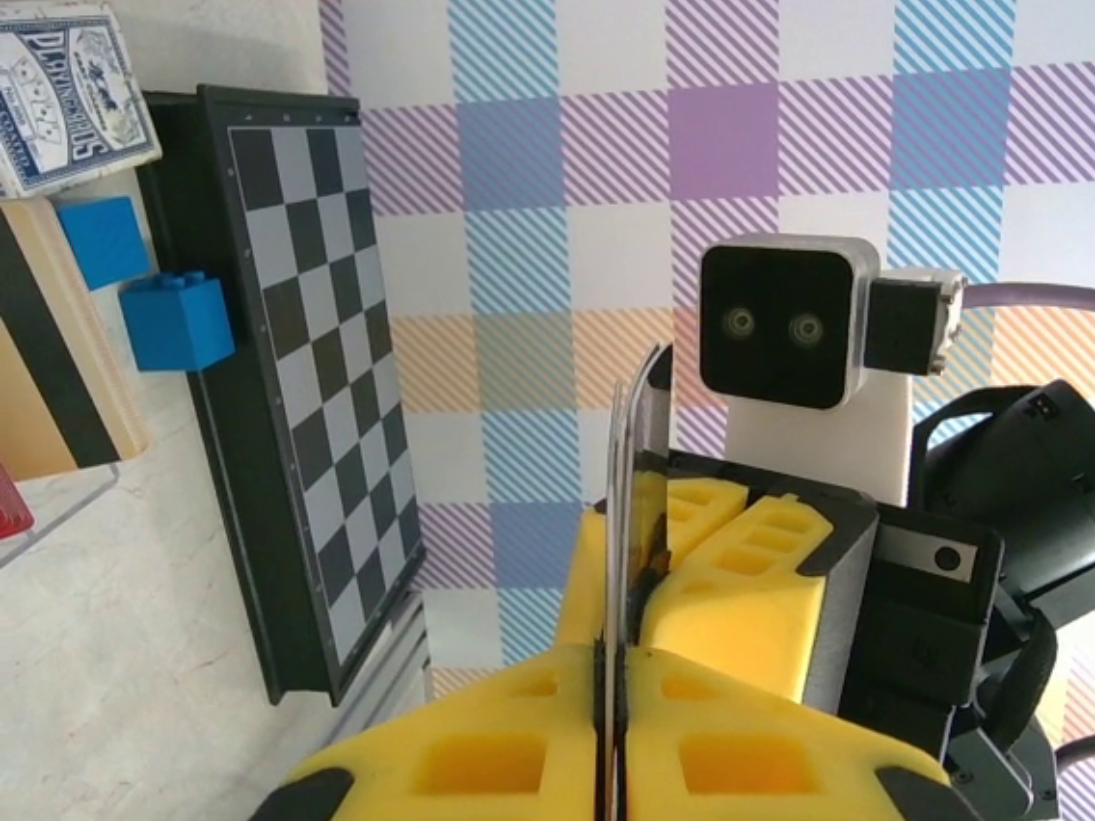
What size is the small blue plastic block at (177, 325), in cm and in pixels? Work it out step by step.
Real size ~ 4.5 cm
Edge pixels: (165, 274), (188, 370)
Size in the image = sqrt((188 - 165)**2 + (370 - 274)**2) = 99 px
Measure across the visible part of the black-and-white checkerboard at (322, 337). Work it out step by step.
Real size ~ 31.9 cm
Edge pixels: (291, 127), (366, 624)
Size in the image = sqrt((366 - 291)**2 + (624 - 127)**2) = 503 px
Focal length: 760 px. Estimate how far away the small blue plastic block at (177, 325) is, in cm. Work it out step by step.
Distance from the camera = focal length * real size / size in the image = 760 * 4.5 / 99 = 34.5 cm
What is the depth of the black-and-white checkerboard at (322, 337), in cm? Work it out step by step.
Distance from the camera = focal length * real size / size in the image = 760 * 31.9 / 503 = 48.2 cm
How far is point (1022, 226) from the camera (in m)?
0.61
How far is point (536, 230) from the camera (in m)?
0.65
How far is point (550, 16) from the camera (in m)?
0.61
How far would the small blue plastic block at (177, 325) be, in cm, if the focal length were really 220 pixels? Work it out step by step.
Distance from the camera = focal length * real size / size in the image = 220 * 4.5 / 99 = 10.0 cm
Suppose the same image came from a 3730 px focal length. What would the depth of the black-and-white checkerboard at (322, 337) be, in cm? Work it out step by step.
Distance from the camera = focal length * real size / size in the image = 3730 * 31.9 / 503 = 236.6 cm
